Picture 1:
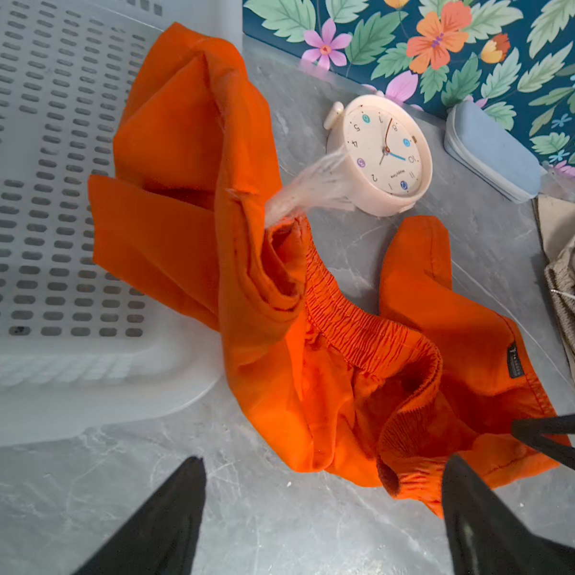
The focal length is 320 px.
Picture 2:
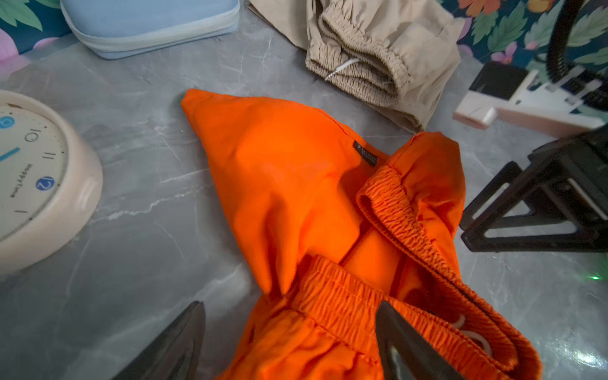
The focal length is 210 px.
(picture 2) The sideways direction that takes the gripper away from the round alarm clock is right.
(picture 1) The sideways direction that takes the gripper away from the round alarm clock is left.
